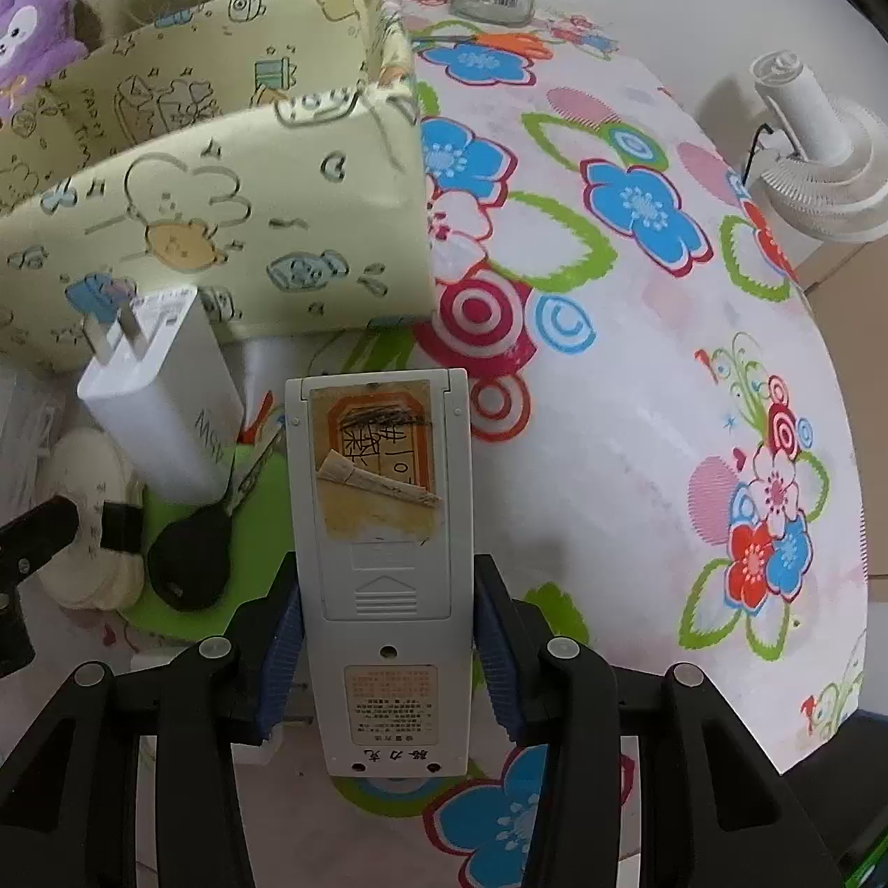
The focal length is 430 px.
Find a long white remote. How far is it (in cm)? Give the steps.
Location: (382, 541)
Edges: (299, 578), (471, 571)
Span in the image = √((471 - 299)² + (578 - 571)²) = 172 px
Actual span ≈ 4.2 cm
Distance from the camera = focal length · actual span / span in the image = 430 · 4.2 / 172 = 10.5 cm
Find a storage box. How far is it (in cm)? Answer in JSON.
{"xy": [237, 149], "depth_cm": 7.0}
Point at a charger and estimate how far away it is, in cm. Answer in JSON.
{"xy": [155, 383], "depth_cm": 9.5}
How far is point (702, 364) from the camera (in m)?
0.154
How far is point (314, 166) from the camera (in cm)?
7.8
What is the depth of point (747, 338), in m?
0.156
